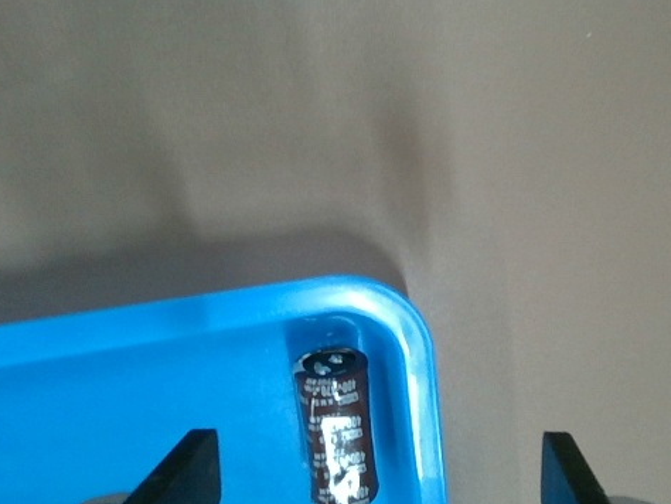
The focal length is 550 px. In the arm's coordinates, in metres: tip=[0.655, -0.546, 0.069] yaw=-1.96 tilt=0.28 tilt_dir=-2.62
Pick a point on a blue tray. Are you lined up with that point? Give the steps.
Blue tray: at (75, 402)
Spot straight below the gripper: (360, 389)
Gap right in the picture ≈ -0.109 m
Gap up in the picture ≈ -0.007 m
Picture right, in the arm's axes = (cos(yaw), sin(yaw)) = (cos(-1.96), sin(-1.96)) = (-0.379, -0.925)
Picture up, in the arm's axes = (-sin(yaw), cos(yaw)) = (0.925, -0.379)
Move = gap right × picture right + gap up × picture up = -0.109 × (-0.379, -0.925) + (-0.007) × (0.925, -0.379) = (0.035, 0.103) m
New position = tip + move = (0.655, -0.546) + (0.035, 0.103) = (0.690, -0.443) m
Distance to move = √(0.035² + 0.103²) = 0.109 m
Lined up (within 0.02 m)? 0.109 ≥ 0.02, so no
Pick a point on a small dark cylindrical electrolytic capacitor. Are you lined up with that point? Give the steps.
Small dark cylindrical electrolytic capacitor: at (330, 375)
Spot straight below the gripper: (360, 389)
Gap right in the picture ≈ -0.010 m
Gap up in the picture ≈ 0.007 m
Picture right, in the arm's axes = (cos(yaw), sin(yaw)) = (cos(-1.96), sin(-1.96)) = (-0.379, -0.925)
Picture up, in the arm's axes = (-sin(yaw), cos(yaw)) = (0.925, -0.379)
Move = gap right × picture right + gap up × picture up = -0.010 × (-0.379, -0.925) + 0.007 × (0.925, -0.379) = (0.010, 0.007) m
New position = tip + move = (0.655, -0.546) + (0.010, 0.007) = (0.665, -0.539) m
Distance to move = √(0.010² + 0.007²) = 0.012 m
Lined up (within 0.02 m)? 0.012 < 0.02, so yes
